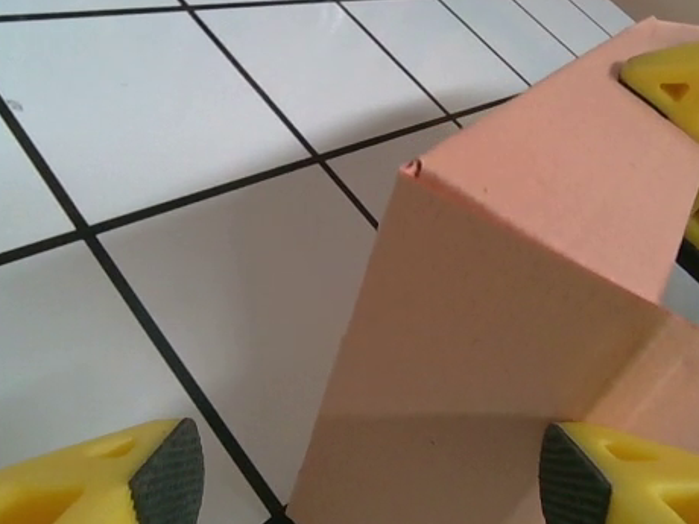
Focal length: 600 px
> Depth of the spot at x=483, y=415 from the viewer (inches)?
approximately 3.8in
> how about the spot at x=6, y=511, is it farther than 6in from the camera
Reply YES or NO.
NO
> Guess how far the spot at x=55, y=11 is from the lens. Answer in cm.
approximately 23.4cm
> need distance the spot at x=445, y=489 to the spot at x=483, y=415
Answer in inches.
approximately 0.8in
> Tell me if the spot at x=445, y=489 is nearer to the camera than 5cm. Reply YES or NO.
NO
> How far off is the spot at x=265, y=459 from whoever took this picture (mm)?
approximately 165mm
